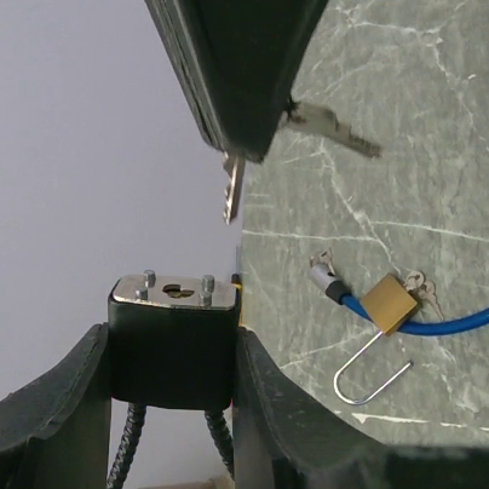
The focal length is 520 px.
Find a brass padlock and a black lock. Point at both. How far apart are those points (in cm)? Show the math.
Brass padlock: at (390, 304), depth ≈ 53.3 cm
Black lock: at (172, 315), depth ≈ 12.9 cm
Gap in the image plane ≈ 20.0 cm
Depth gap = 53.3 - 12.9 = 40.4 cm
Distance = √(gap in the image plane² + depth gap²) = √(20.0² + 40.4²) = 45.1 cm
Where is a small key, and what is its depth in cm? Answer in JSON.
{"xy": [311, 119], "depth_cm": 13.6}
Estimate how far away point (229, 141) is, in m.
0.124
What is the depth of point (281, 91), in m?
0.122
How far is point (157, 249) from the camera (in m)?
0.802
